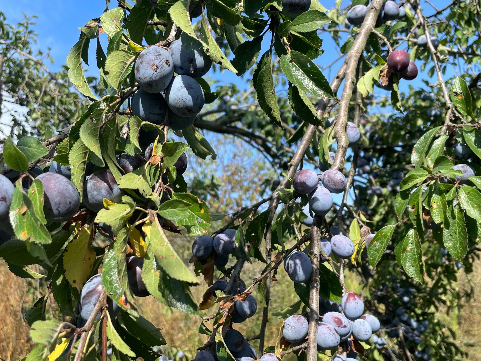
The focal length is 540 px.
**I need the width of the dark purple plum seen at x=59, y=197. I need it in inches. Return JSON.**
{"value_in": 1.0}

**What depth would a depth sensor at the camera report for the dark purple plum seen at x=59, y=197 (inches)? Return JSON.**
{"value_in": 15.1}

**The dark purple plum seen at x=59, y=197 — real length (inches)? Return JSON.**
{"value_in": 1.4}

